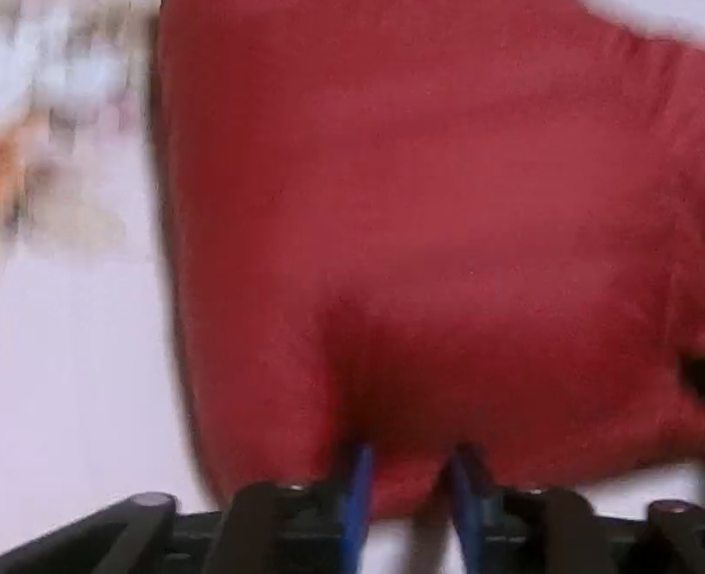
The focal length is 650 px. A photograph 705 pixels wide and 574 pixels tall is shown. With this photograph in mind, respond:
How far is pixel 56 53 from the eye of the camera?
322 millimetres

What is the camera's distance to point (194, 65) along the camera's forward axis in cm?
22.3

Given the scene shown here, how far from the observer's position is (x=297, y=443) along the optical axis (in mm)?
145

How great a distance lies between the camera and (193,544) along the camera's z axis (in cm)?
9.4

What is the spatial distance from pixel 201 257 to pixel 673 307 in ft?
0.46

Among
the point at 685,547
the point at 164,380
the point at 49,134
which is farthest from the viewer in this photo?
the point at 49,134

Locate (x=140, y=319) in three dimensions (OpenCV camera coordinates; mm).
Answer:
(-71, 10, 209)

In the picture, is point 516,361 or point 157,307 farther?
point 157,307

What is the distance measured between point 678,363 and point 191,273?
151 mm

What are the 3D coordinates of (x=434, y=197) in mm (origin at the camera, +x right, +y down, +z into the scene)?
(22, -24, 175)

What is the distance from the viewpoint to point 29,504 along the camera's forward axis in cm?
15.6

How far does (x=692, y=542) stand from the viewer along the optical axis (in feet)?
0.26

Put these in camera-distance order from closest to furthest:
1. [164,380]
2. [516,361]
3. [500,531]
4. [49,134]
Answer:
[500,531]
[516,361]
[164,380]
[49,134]

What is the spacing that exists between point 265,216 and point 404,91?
2.58 inches

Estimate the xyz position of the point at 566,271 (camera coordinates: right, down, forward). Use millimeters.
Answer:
(57, -4, 168)

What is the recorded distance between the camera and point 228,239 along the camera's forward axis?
170 millimetres

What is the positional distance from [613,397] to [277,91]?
138 millimetres

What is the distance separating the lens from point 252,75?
0.682 feet

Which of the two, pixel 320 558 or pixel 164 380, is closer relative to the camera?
pixel 320 558

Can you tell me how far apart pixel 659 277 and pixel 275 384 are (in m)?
0.12

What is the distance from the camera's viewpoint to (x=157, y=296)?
21.8cm
